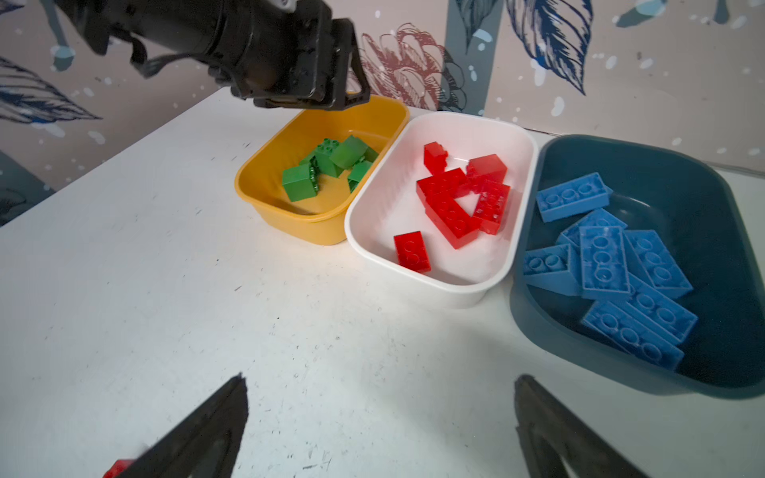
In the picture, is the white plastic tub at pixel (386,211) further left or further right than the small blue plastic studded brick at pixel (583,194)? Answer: left
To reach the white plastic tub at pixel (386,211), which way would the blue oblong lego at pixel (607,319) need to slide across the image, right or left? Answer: left
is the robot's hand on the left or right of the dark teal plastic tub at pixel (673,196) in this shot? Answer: left
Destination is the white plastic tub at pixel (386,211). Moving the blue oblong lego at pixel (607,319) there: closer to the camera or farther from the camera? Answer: farther
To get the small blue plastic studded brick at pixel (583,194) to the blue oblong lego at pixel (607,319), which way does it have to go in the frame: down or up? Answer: down
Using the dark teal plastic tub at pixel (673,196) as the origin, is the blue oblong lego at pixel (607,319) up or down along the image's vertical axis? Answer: down
